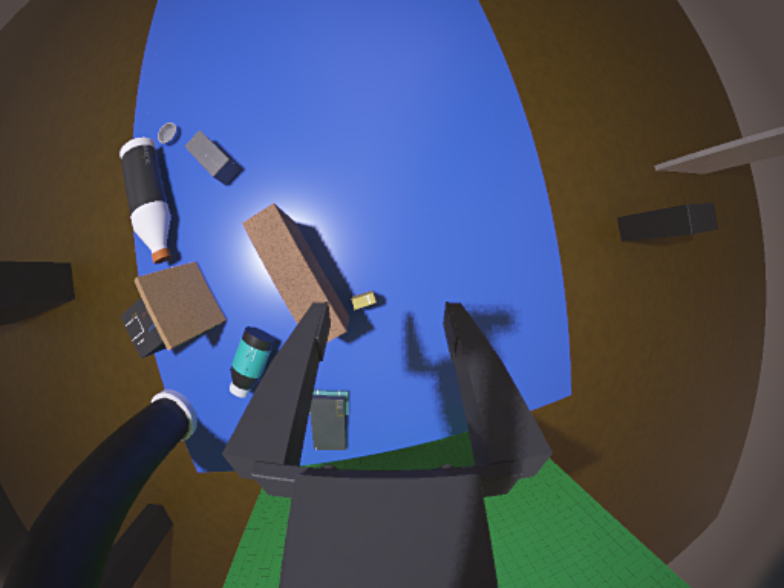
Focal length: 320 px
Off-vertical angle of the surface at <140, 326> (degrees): 90 degrees
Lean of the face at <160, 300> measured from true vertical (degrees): 23 degrees
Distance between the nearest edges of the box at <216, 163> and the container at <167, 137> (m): 0.059 m
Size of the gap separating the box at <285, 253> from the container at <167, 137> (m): 0.252 m
